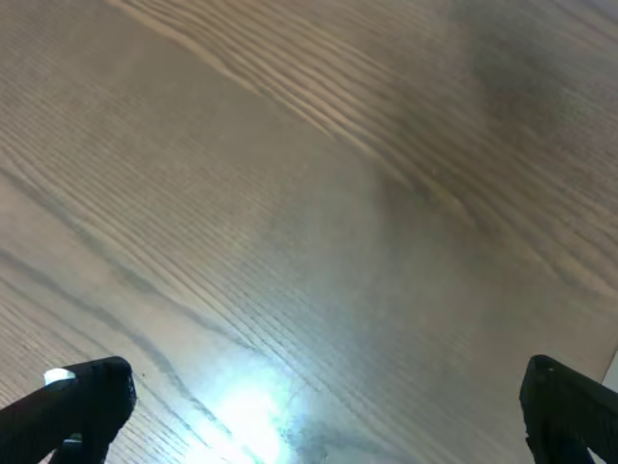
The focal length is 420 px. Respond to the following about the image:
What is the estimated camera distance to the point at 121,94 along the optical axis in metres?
0.388

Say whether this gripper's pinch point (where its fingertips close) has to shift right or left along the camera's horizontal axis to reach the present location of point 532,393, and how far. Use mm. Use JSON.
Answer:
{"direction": "right", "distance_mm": 48}

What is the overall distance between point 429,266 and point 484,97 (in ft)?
0.495

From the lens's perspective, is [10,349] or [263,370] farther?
[10,349]

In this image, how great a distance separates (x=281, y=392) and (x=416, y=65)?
0.299 m

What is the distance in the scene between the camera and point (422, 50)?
362mm

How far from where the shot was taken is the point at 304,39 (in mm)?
375

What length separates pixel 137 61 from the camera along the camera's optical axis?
39.1 centimetres

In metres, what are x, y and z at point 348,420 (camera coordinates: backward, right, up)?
(-0.332, 0.031, -0.150)

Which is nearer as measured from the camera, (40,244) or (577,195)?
(577,195)

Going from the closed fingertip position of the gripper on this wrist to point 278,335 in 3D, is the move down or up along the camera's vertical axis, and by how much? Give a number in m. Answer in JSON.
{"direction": "down", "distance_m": 0.052}

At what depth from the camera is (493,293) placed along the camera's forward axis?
0.332m

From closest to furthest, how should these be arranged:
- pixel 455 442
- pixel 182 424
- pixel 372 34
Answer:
pixel 455 442 → pixel 182 424 → pixel 372 34

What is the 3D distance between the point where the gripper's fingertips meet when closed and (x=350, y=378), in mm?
257

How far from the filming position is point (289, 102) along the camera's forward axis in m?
0.369

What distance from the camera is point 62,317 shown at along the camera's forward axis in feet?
1.206

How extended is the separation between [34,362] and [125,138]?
0.704 ft

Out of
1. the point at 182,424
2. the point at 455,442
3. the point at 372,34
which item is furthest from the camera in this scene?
the point at 372,34

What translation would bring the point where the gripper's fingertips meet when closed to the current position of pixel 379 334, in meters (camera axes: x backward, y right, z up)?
(-0.242, 0.057, -0.049)

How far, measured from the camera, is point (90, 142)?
1.263 ft

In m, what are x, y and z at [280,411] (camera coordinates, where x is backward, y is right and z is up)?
(-0.338, -0.023, -0.146)

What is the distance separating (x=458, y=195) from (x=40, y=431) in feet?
1.073

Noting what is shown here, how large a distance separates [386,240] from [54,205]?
11.85 inches

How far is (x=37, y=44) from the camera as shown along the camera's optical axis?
405mm

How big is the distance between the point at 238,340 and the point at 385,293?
0.128 meters

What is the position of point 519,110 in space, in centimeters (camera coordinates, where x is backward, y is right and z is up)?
(-34.7, 17.6, 10.2)

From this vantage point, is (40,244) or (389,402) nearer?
(389,402)
